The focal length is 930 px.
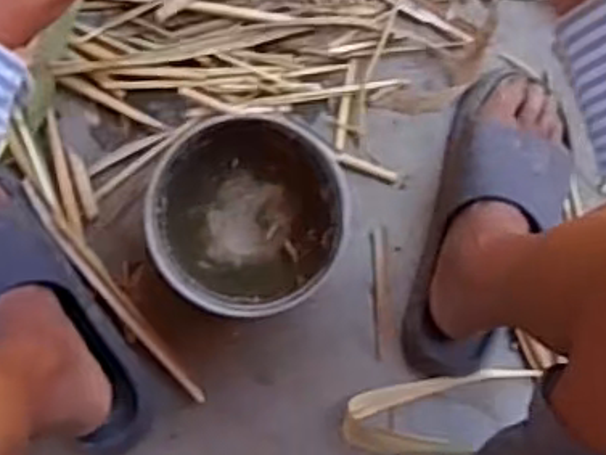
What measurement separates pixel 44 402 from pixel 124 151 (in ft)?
0.75

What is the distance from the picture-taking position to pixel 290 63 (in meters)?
0.81

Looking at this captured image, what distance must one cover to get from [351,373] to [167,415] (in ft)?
0.54

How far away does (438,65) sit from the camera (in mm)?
830

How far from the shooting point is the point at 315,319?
32.70 inches

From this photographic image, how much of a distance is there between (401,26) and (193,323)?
32.0 cm

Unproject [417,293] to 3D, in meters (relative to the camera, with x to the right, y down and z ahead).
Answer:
(0.102, 0.059, 0.827)

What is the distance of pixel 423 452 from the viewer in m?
0.81

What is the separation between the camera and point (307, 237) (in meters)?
0.80

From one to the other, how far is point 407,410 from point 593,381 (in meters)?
0.41

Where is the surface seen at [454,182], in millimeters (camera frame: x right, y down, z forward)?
(135, -40, 830)

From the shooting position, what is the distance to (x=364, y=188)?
82.9cm

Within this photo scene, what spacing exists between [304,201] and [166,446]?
24.5 cm

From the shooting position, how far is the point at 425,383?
0.83 meters

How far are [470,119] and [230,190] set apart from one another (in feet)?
0.73

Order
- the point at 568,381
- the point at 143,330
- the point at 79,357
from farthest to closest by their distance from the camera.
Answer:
the point at 143,330 → the point at 79,357 → the point at 568,381

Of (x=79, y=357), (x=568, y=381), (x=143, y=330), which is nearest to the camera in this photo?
(x=568, y=381)

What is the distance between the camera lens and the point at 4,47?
0.28m

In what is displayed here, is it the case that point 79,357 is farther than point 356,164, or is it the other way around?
point 356,164

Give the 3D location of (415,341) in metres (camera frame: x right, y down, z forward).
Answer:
(0.100, 0.101, 0.822)

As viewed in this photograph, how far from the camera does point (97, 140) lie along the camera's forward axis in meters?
0.81

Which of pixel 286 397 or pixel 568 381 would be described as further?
pixel 286 397
